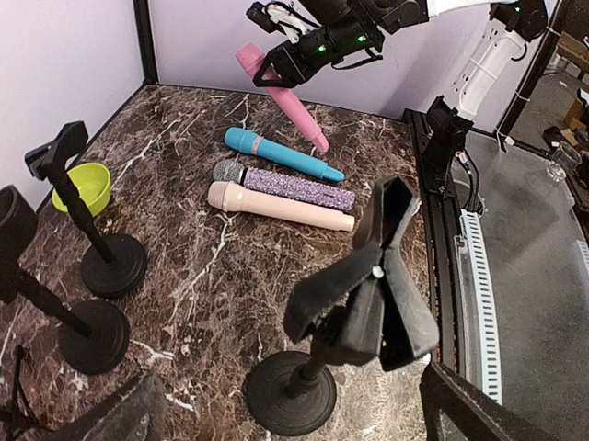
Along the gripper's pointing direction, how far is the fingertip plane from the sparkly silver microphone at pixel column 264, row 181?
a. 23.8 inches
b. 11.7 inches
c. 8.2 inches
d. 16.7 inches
d
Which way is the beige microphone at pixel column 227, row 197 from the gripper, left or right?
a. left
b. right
a
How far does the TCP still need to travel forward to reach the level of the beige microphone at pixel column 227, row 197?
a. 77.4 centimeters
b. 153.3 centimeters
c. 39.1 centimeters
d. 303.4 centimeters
c
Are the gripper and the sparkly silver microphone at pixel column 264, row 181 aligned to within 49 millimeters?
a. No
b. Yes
a
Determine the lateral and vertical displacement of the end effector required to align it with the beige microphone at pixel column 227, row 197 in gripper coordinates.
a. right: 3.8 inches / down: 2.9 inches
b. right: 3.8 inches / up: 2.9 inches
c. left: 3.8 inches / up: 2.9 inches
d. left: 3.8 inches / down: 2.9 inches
d
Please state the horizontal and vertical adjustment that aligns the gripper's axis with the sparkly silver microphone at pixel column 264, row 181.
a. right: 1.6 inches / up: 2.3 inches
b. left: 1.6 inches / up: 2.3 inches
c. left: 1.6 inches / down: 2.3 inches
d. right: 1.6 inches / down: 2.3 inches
c
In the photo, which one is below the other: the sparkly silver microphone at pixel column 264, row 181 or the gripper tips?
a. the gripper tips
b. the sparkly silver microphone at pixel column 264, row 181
a
